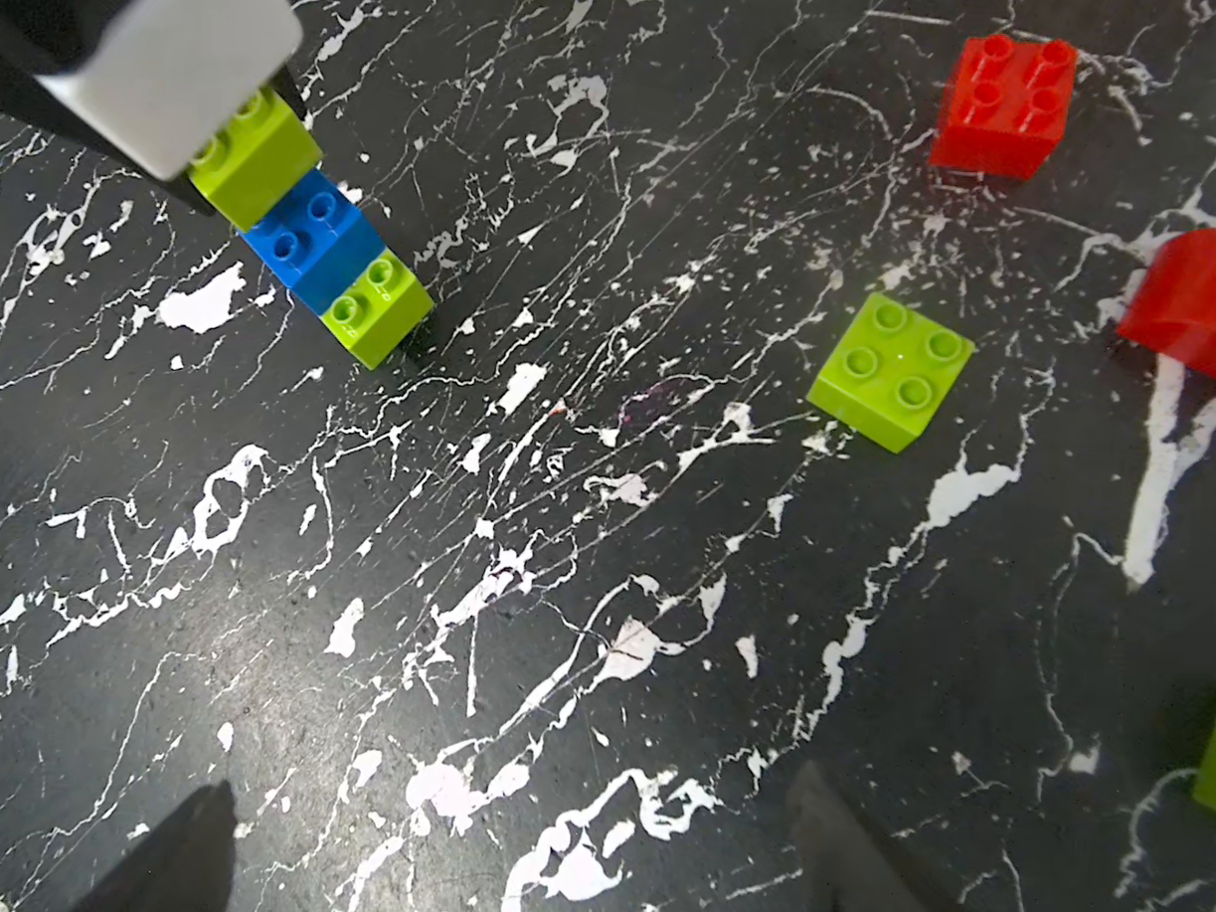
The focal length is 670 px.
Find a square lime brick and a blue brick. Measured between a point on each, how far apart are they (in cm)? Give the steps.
Square lime brick: at (887, 377), depth ≈ 19.5 cm
Blue brick: at (317, 241), depth ≈ 20.4 cm
Gap across the image ≈ 17.3 cm
Depth gap = 20.4 − 19.5 = 0.9 cm
Distance = √(gap across the image² + depth gap²) = √(17.3² + 0.9²) = 17.3 cm
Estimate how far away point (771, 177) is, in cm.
24.0
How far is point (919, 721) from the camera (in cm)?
18.8
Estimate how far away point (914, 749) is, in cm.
18.7
